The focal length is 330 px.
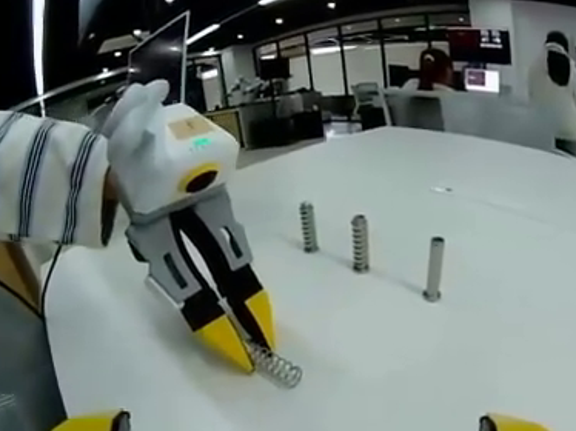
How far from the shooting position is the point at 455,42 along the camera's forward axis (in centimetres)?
280.6

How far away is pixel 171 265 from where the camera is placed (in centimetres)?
20.8

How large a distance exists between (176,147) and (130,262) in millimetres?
321

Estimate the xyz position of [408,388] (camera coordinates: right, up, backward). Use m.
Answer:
(0.081, -0.112, -0.183)

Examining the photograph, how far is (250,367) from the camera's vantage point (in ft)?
0.69

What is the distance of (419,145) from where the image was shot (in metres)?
0.86

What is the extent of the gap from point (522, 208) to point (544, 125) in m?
0.87

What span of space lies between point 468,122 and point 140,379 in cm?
130.2

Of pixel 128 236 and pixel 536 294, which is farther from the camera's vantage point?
pixel 536 294

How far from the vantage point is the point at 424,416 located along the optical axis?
0.526ft

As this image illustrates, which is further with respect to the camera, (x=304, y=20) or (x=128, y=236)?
(x=304, y=20)

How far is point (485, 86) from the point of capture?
108.08 inches

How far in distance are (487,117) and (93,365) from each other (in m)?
1.35

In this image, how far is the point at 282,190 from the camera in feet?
1.97

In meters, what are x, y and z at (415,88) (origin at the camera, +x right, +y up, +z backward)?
(0.740, 0.794, -1.763)

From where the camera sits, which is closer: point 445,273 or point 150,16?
point 445,273

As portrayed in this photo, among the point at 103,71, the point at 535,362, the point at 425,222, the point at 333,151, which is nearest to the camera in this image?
the point at 535,362

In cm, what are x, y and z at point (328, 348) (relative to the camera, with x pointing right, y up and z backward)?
(3.1, -10.0, -23.1)

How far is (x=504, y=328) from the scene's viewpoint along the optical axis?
0.21 m

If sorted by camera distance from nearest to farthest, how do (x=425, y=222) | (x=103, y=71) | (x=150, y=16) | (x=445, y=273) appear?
(x=445, y=273), (x=425, y=222), (x=150, y=16), (x=103, y=71)

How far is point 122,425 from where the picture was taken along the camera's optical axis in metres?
0.09

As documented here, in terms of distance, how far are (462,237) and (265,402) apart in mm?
299

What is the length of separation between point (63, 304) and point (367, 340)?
0.38 meters
